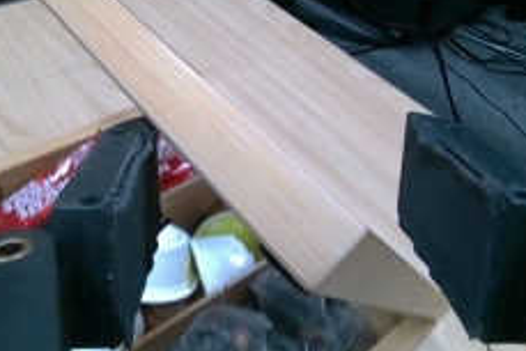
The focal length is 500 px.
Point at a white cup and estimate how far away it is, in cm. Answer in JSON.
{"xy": [173, 281], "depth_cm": 27.1}
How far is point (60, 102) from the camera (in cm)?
45.9
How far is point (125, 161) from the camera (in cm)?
8.2
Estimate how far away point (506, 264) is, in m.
0.070
